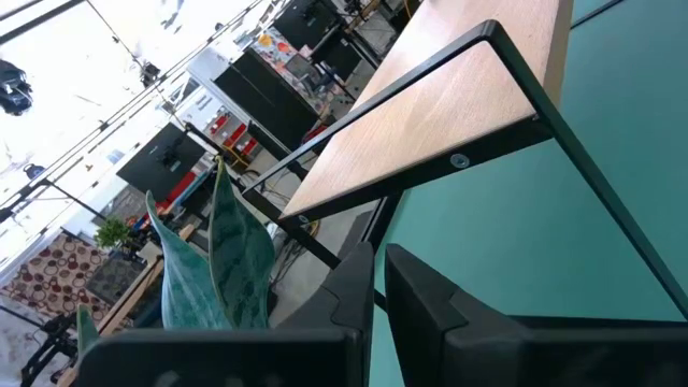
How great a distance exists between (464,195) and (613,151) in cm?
11.8

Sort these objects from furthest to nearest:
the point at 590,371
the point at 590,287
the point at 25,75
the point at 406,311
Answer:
the point at 25,75 → the point at 590,287 → the point at 406,311 → the point at 590,371

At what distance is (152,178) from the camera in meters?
2.980

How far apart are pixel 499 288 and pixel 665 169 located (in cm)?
11.6

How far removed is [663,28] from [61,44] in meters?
3.780

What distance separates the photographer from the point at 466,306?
6.6cm

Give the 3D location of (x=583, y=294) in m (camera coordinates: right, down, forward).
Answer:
(0.130, 0.054, 0.190)

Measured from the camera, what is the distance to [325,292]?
0.072 meters

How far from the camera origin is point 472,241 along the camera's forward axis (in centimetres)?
27.5

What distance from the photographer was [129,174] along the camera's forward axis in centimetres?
291.6

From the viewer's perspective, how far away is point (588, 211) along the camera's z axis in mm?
215

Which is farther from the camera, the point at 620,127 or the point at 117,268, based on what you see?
the point at 117,268

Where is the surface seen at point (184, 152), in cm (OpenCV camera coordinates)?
(-146.6, -40.2, 312.3)

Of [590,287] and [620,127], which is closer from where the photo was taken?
[590,287]

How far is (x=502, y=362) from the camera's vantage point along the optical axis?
1.54 inches

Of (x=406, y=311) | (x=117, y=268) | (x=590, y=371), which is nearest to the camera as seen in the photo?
(x=590, y=371)

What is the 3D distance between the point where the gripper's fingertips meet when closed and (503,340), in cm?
7.1

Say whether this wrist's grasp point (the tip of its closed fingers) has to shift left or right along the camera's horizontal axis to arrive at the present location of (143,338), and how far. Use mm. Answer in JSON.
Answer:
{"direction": "left", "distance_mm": 30}

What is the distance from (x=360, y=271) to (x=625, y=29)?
337 mm

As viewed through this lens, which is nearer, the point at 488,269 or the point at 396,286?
the point at 396,286

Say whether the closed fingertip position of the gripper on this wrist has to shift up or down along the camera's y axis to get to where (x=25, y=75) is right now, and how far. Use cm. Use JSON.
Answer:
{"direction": "up", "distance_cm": 97.3}

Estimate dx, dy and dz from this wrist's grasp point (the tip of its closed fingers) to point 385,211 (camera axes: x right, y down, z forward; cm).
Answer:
(3.9, -0.1, 33.8)

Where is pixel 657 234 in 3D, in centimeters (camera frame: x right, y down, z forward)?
(16.1, 2.0, 17.9)

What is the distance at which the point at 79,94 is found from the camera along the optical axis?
2889 mm

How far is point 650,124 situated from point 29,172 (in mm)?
3682

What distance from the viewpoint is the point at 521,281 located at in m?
0.223

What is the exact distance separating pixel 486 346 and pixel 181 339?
3.5cm
